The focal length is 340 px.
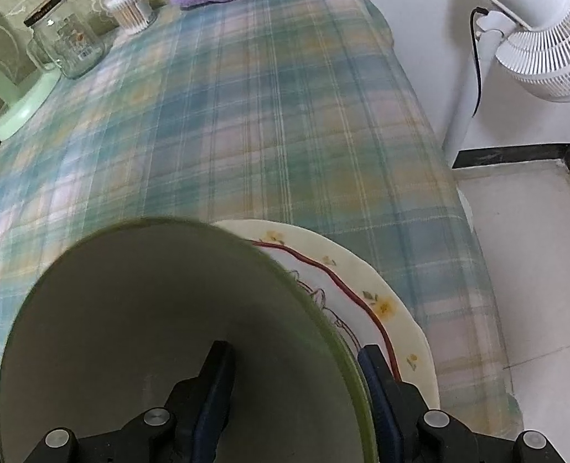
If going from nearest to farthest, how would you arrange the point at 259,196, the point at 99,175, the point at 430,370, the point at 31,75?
the point at 430,370 → the point at 259,196 → the point at 99,175 → the point at 31,75

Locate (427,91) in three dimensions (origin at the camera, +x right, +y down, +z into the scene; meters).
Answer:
(0.330, -0.338, 0.707)

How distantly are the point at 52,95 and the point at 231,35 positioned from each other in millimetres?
319

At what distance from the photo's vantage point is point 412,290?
0.19m

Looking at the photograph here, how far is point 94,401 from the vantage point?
109 mm

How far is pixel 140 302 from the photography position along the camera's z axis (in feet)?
0.37

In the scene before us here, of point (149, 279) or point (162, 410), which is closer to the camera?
point (162, 410)

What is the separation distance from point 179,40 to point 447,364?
0.45 meters

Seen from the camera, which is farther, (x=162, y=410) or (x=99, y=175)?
(x=99, y=175)

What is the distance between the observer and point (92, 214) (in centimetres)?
27.9

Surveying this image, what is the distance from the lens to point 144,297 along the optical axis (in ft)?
0.36

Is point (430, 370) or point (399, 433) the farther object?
point (430, 370)

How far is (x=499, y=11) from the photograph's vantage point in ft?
1.13

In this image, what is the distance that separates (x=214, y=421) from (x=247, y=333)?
1.23 inches

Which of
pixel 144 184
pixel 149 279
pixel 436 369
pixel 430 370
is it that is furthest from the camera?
pixel 144 184

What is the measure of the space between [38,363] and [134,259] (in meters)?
0.06

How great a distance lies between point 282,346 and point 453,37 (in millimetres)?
730

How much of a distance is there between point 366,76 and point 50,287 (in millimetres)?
279

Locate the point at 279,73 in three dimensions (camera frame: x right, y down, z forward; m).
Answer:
(-0.006, -0.149, 0.298)

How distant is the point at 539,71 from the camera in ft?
1.10

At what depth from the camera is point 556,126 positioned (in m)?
0.79

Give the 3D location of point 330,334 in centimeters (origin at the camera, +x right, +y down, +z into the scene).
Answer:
(1.0, 2.2, 6.9)

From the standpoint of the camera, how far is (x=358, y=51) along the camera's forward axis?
0.29 meters
